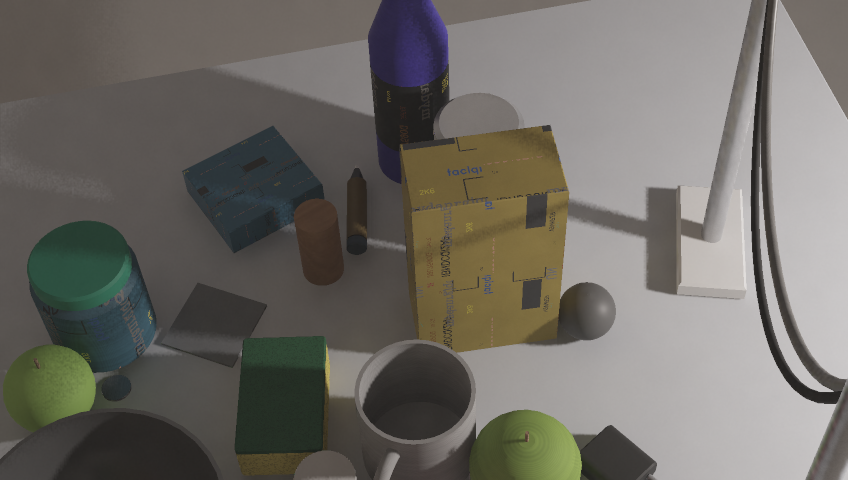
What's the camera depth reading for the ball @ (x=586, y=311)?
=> about 961 millimeters
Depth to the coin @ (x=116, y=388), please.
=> about 977 millimeters
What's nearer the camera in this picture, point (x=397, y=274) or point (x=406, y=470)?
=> point (x=406, y=470)
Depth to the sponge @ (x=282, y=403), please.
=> about 924 millimeters
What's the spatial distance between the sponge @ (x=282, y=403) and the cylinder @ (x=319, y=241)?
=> about 130 millimeters
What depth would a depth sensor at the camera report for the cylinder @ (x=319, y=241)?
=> about 986 millimeters
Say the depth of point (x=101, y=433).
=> about 907 millimeters
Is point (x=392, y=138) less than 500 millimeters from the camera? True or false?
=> false
